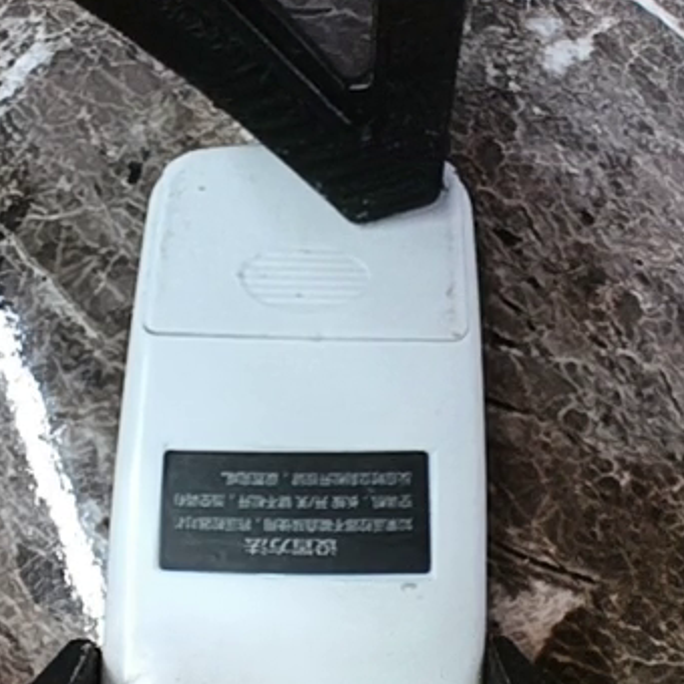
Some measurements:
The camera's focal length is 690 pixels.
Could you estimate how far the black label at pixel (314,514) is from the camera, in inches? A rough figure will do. I'd estimate 4 inches.
